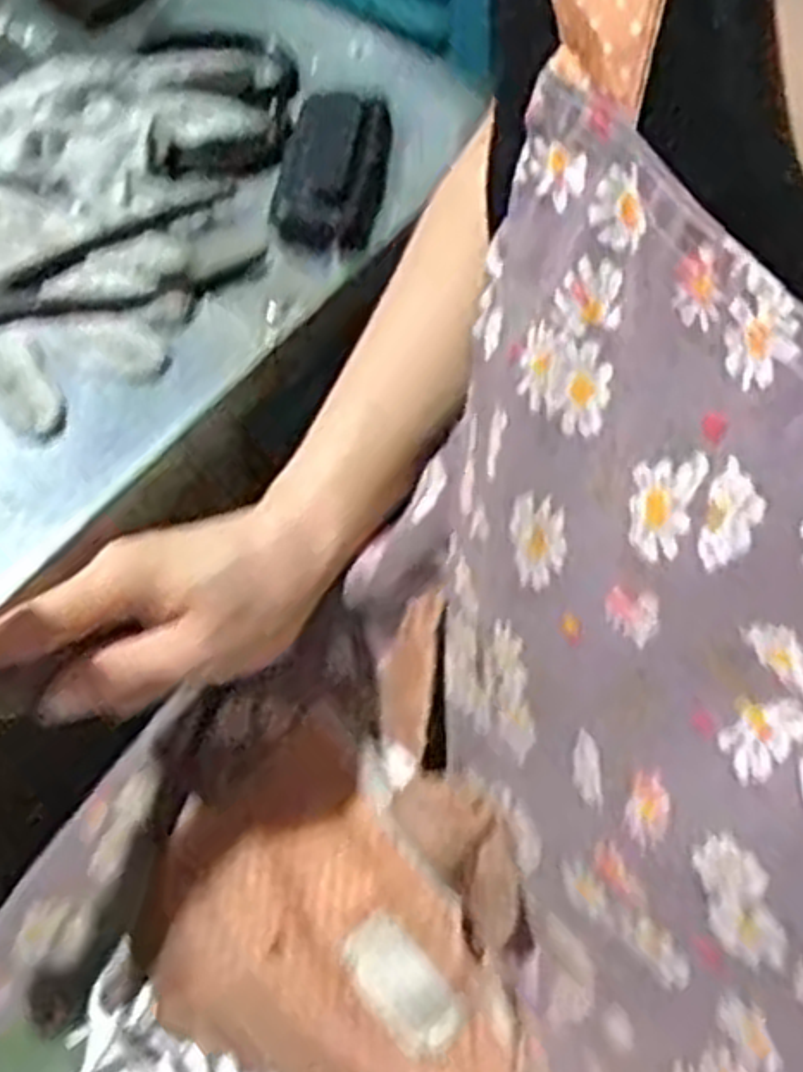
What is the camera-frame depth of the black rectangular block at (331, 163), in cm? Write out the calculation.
Edge pixels: (351, 90), (315, 255)
Actual size across the view: about 8.8 cm
Size in the image = sqrt((351 - 315)^2 + (255 - 90)^2) = 169 px
Focal length: about 1190 px
Depth = focal length * actual size / size in the image = 1190 * 8.8 / 169 = 62.0 cm
